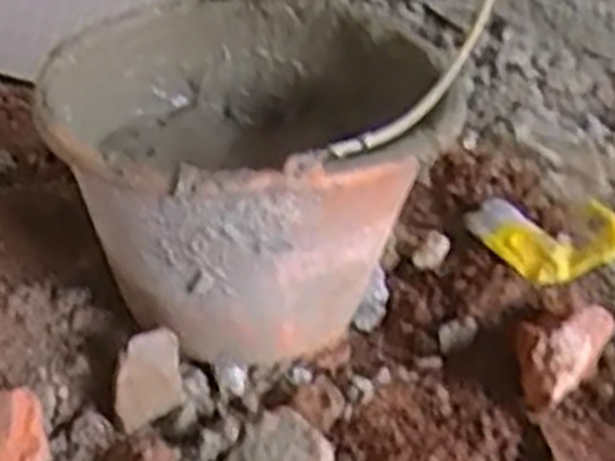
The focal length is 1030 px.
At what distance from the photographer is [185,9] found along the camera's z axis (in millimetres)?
785

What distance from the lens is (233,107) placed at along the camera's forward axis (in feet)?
2.765

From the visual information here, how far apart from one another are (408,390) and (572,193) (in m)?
0.333

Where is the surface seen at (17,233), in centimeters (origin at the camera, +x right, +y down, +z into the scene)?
(-24.6, 0.2, 86.0)

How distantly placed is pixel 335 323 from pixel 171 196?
0.200 m

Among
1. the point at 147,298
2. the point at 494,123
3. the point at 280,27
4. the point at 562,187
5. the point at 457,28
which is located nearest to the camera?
the point at 147,298

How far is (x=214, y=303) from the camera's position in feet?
2.303

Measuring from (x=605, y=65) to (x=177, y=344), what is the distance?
69.4 centimetres

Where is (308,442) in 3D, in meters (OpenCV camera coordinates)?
(0.001, 0.142, 0.690)

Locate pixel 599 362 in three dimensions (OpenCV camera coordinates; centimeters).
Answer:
(22.2, 10.1, 80.7)

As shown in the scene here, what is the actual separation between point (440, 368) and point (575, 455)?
0.383 ft

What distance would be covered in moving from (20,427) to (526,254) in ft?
1.493

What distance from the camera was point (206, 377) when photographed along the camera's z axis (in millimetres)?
760

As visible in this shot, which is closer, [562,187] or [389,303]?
[389,303]

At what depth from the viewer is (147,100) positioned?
818 millimetres

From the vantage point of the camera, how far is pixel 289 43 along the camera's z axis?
0.819 meters

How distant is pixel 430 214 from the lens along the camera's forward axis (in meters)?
0.965

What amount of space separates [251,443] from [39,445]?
0.139 metres

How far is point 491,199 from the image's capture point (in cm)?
97.8

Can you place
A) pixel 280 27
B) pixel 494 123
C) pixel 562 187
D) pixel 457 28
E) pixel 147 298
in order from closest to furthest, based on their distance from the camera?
pixel 147 298 < pixel 280 27 < pixel 562 187 < pixel 494 123 < pixel 457 28

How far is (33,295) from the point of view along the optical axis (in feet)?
2.588

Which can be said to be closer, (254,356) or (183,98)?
(254,356)

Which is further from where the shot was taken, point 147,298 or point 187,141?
point 187,141
